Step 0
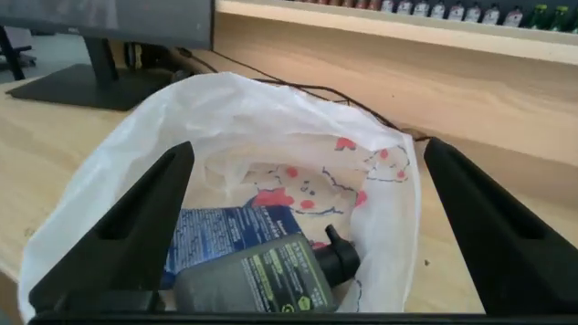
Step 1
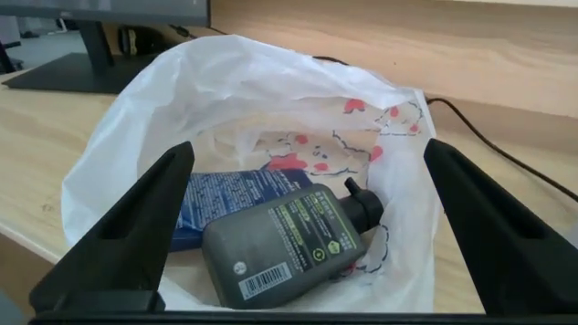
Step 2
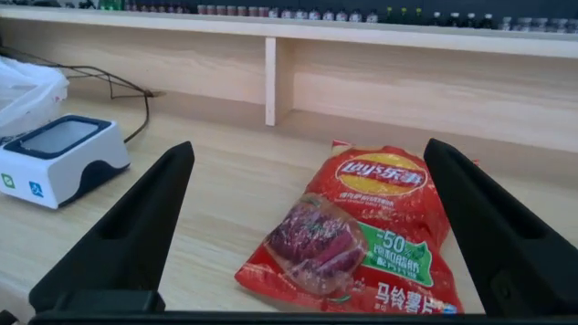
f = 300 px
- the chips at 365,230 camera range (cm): 22.6
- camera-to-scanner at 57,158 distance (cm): 33.0
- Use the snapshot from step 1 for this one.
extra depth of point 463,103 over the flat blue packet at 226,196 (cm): 25.6
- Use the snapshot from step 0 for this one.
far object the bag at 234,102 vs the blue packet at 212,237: bag
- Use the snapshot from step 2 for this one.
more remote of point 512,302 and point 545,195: point 545,195
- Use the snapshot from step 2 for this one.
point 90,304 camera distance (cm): 6.0
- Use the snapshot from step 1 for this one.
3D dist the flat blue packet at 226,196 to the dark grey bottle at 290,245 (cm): 7.9
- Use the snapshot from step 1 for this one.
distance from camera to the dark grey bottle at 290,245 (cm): 19.5
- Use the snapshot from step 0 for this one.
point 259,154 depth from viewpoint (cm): 38.2
